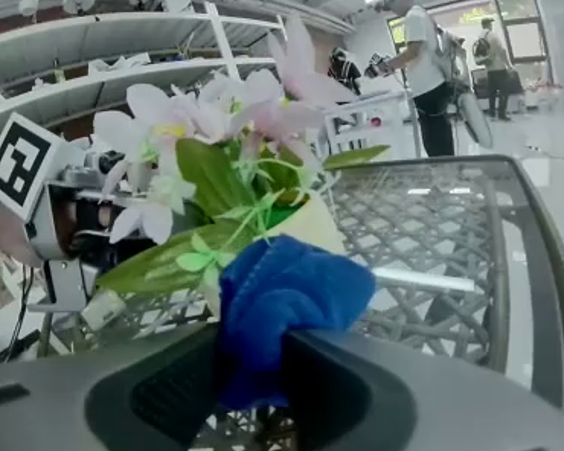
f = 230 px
- pixel <133, 28> vs the bunched blue cloth at <288, 287> nearer: The bunched blue cloth at <288, 287>
- nearer the camera, pixel <75, 241> or pixel <253, 392>: Pixel <253, 392>
- farther of pixel <380, 133> and pixel <398, 302>: Pixel <380, 133>
- pixel <438, 66> distance to camera: 1162 mm
